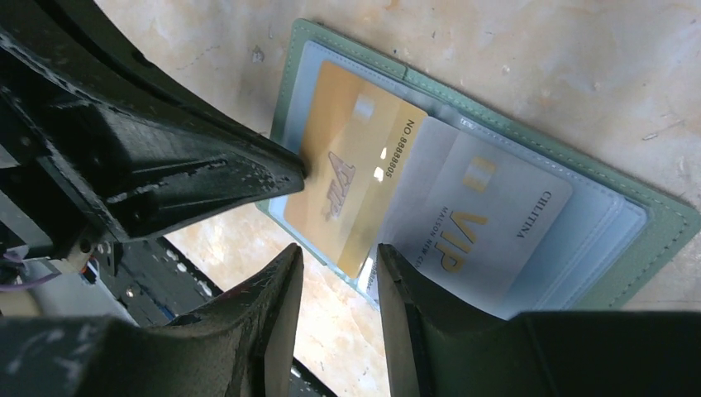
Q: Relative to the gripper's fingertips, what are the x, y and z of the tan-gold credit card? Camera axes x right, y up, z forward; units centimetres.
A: (0.9, 5.1, -0.4)
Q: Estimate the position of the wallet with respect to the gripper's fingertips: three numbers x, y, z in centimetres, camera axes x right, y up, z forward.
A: (6.6, 1.0, -3.1)
